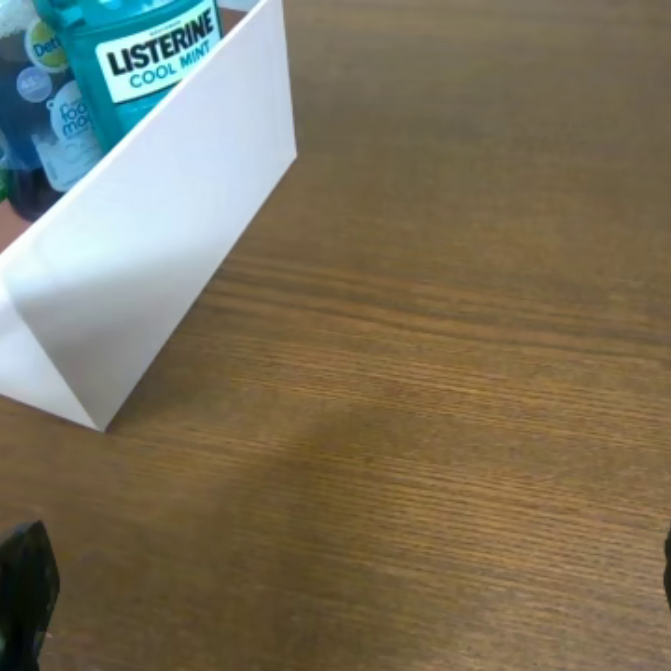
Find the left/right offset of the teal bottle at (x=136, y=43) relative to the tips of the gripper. Left: 0.083 m.
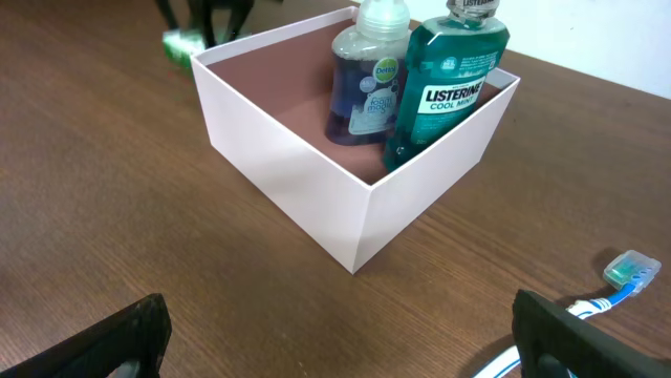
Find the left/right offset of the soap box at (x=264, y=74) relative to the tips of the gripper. Left: 0.068 m.
